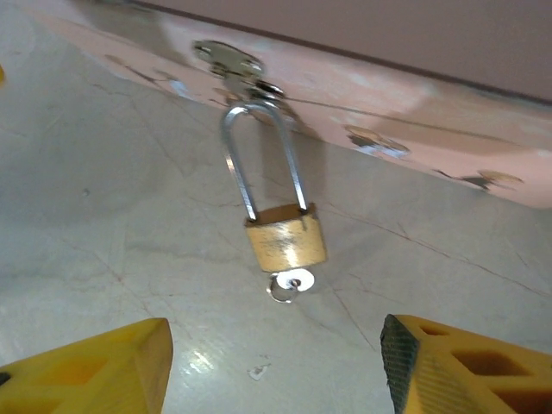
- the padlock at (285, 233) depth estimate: 135 mm
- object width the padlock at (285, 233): 24 mm
